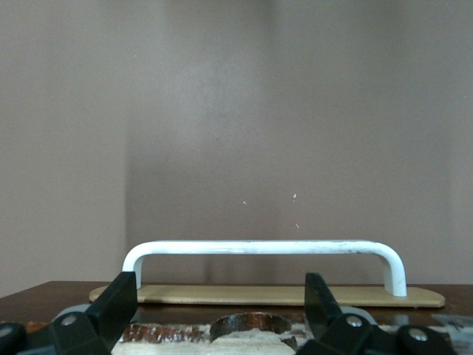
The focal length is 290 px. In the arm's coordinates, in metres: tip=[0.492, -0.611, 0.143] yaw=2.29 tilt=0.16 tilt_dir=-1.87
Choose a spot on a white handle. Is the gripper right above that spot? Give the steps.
White handle: at (395, 274)
Where the gripper would land: (241, 244)
Gap right in the picture ≈ 0.108 m
Gap up in the picture ≈ 0.001 m
Picture right, in the arm's axes = (cos(yaw), sin(yaw)) = (cos(2.29), sin(2.29)) = (-0.659, 0.752)
Picture up, in the arm's axes = (-sin(yaw), cos(yaw)) = (-0.752, -0.659)
Move = gap right · picture right + gap up · picture up = 0.108 · (-0.659, 0.752) + 0.001 · (-0.752, -0.659) = (-0.072, 0.081) m
Goal = tip + move = (0.492, -0.611) + (-0.072, 0.081) = (0.420, -0.530) m
Distance to move = √((-0.072)² + 0.081²) = 0.108 m
Lined up (within 0.02 m)? 0.108 ≥ 0.02, so no
